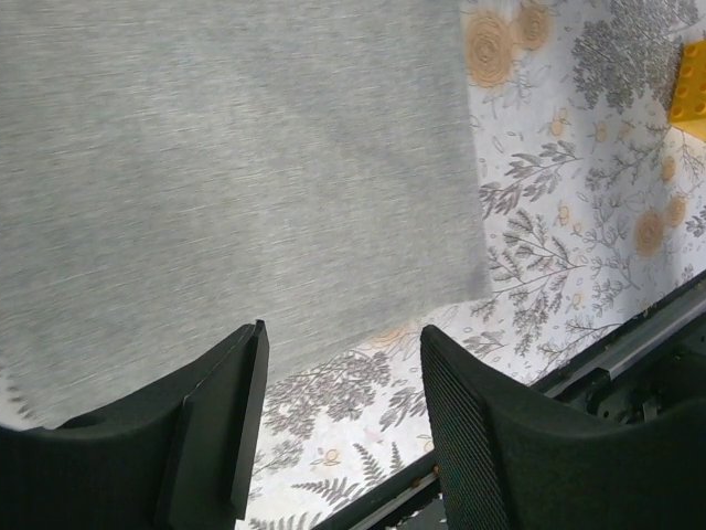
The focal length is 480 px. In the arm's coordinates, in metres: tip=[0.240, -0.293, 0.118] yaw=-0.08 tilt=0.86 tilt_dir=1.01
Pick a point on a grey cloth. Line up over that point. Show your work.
Grey cloth: at (198, 159)
Going straight down, the gripper lands at: (245, 282)
Offset right in the picture ≈ -0.021 m
Offset up in the picture ≈ 0.060 m
Picture right, in the arm's axes = (cos(yaw), sin(yaw)) = (cos(-0.08), sin(-0.08)) = (0.997, -0.080)
Picture up, in the arm's axes = (-sin(yaw), cos(yaw)) = (0.080, 0.997)
Move = offset right × picture right + offset up × picture up = -0.021 × (0.997, -0.080) + 0.060 × (0.080, 0.997) = (-0.016, 0.061) m
Target = tip + move = (0.240, -0.293) + (-0.016, 0.061) = (0.224, -0.232) m
Length of the move = √((-0.016)² + 0.061²) = 0.063 m
Lined up before the move (within 0.02 m)? 0.063 ≥ 0.02, so no
